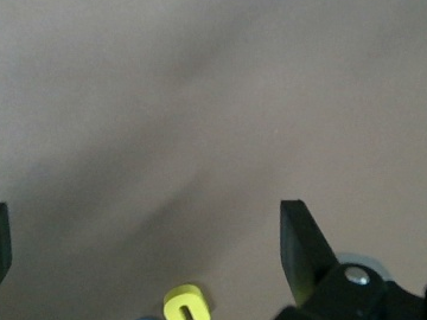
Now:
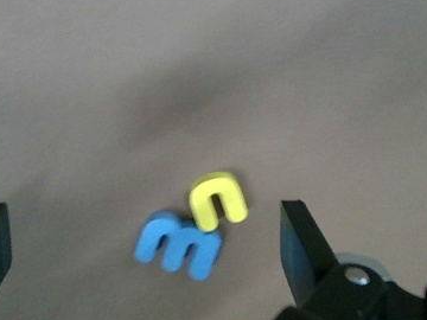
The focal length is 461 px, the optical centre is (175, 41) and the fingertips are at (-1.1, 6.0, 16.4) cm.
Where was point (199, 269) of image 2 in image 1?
out of view
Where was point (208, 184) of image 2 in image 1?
[177, 298]
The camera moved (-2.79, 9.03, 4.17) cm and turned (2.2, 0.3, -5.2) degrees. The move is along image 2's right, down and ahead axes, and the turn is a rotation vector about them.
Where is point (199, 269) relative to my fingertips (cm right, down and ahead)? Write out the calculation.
Same point in image 1: out of view, so can't triangulate
Depth by eye: about 21.7 cm
Right of the camera: about 1.1 cm
Down from the camera: about 10.9 cm
Offset = (right, down, depth) - fingertips = (1.1, 10.9, 21.7) - (-1.1, 6.0, 16.4) = (2.2, 4.9, 5.3) cm
Between the fingers? no
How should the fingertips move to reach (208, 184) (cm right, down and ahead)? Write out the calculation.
Same point in image 1: (177, 298)
Lens distortion: small
Corrected for the turn = (177, 298) rotated by (-2.2, -0.3, 5.2) degrees = (150, 321)
Parallax in y = 321 - 184 = 137 px
Pixels from centre = 321 - 41 = 280 px
Depth = (focal length * move down - pixels from centre * move ahead) / parallax = (461 * 9.03 - 280 * 4.17) / 137 = (4162.83 - 1167.6) / 137 = 2995.23 / 137 = 21.9 cm
Right of the camera = (x - centre x) * depth / focal length = (208 - 175) * 21.9 / 461 = 1.6 cm
Down from the camera = (y - centre y) * depth / focal length = (184 - 41) * 21.9 / 461 = 6.8 cm
Offset = (right, down, depth) - fingertips = (1.6, 6.8, 21.9) - (-1.1, 6.0, 16.4) = (2.7, 0.8, 5.5) cm
Between the fingers? no
